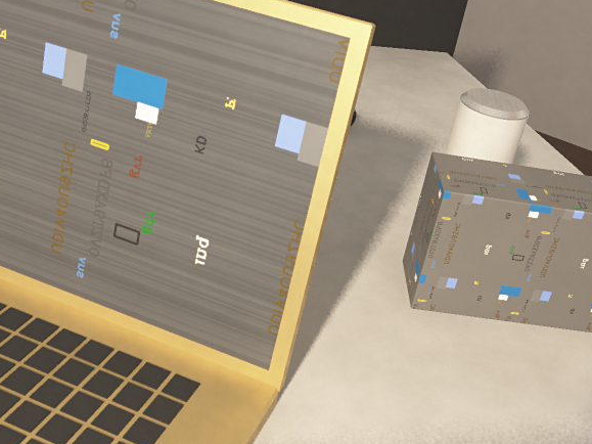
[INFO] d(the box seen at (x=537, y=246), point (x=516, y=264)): 20 millimeters
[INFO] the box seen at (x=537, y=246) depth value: 501 millimeters
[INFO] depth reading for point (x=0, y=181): 454 millimeters
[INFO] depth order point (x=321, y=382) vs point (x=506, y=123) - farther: point (x=506, y=123)
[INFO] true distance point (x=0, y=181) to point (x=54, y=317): 90 millimeters
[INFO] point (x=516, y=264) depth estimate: 509 millimeters
